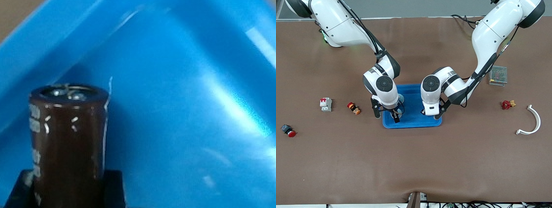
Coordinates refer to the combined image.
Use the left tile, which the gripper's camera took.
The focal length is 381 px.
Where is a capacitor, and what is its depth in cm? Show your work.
Location: (69, 167)
Opposite edges: (33, 173), (103, 173)
Span in the image = 103 - 33 = 70 px
Real span ~ 2.5 cm
Depth = focal length * real span / span in the image = 381 * 2.5 / 70 = 13.6 cm
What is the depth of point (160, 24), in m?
0.156
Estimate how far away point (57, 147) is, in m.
0.128
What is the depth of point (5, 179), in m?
0.171
